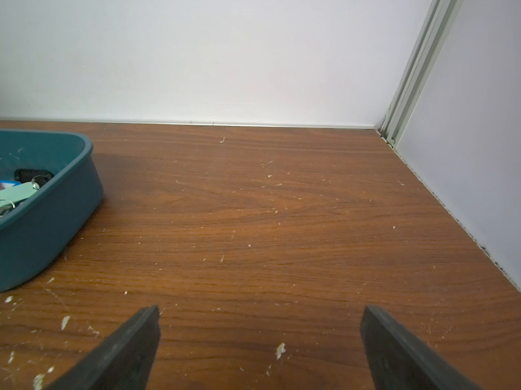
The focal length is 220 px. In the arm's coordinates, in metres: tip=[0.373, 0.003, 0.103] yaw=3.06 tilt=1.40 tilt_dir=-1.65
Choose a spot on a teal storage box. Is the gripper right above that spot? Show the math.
Teal storage box: pixel (2, 248)
Spot straight below the gripper: (250, 388)
Gap right in the image ≈ -0.192 m
Gap up in the image ≈ 0.065 m
Image right, in the arm's axes = (cos(yaw), sin(yaw)) = (cos(3.06), sin(3.06)) = (-0.997, 0.082)
Image up, in the arm's axes = (-sin(yaw), cos(yaw)) = (-0.082, -0.997)
Move = gap right · image right + gap up · image up = -0.192 · (-0.997, 0.082) + 0.065 · (-0.082, -0.997) = (0.186, -0.081) m
New position = tip + move = (0.373, 0.003) + (0.186, -0.081) = (0.559, -0.078) m
Distance to move = √(0.186² + (-0.081)²) = 0.203 m
Lined up (within 0.02 m)? 0.203 ≥ 0.02, so no
